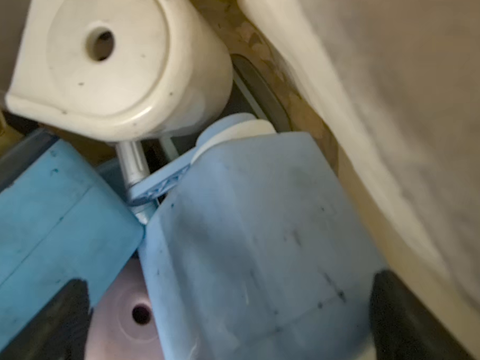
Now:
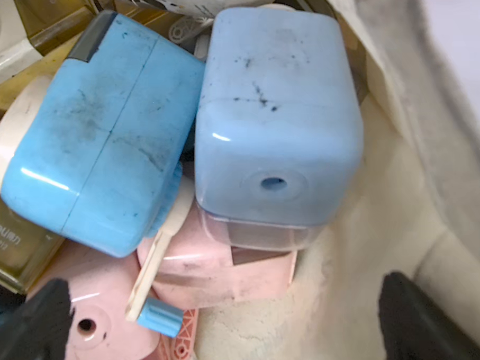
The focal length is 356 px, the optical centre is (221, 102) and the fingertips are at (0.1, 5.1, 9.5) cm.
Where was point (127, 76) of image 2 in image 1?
[35, 229]
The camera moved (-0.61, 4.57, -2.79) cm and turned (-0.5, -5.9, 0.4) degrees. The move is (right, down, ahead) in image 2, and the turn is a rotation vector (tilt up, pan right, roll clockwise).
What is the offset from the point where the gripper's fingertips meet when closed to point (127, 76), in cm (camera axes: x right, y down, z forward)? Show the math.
Same point in image 1: (35, 229)
Lens distortion: small
Corrected for the turn = (35, 229) rotated by (0.5, 5.9, -0.4) degrees = (81, 221)
Shift in y = 221 - 76 = 145 px
Pixels from centre = 221 - 102 = 119 px
Depth = (focal length × move down - pixels from centre × move ahead) / shift = (356 × 4.57 - 119 × (-2.79)) / 145 = (1626.92 - (-332.01)) / 145 = 1958.93 / 145 = 13.5 cm
Right of the camera = (x - centre x) × depth / focal length = (127 - 221) × 13.5 / 356 = -3.6 cm
Down from the camera = (y - centre y) × depth / focal length = (76 - 102) × 13.5 / 356 = -1.0 cm
From the fingertips = (right, down, depth) - fingertips = (-3.6, -1.0, 13.5) - (0.1, 5.1, 9.5) = (-3.7, -6.1, 4.0) cm
Between the fingers? no
